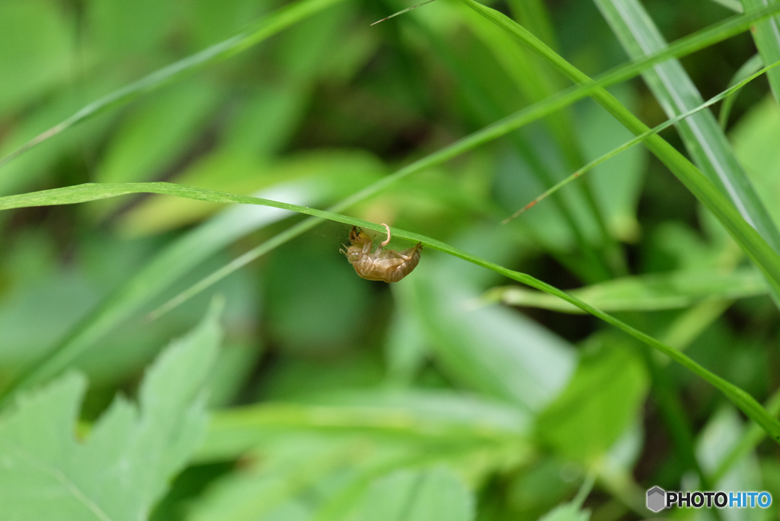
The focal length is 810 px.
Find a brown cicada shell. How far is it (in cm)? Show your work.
Position in the image: (379, 258)
Edges: (338, 250), (416, 266)
Span in the image = sqrt((416 - 338)**2 + (266 - 250)**2) = 80 px
Actual span ~ 2.4 cm
Depth = focal length * actual span / span in the image = 810 * 2.4 / 80 = 24.3 cm
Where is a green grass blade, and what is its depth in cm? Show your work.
Position in the image: (643, 292)
Edges: (488, 301), (765, 283)
Span in the image = sqrt((765 - 488)**2 + (301 - 283)**2) = 278 px
Actual span ~ 10.5 cm
Depth = focal length * actual span / span in the image = 810 * 10.5 / 278 = 30.6 cm
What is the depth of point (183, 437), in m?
0.268
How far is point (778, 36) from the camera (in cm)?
21.1
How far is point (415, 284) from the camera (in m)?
0.454
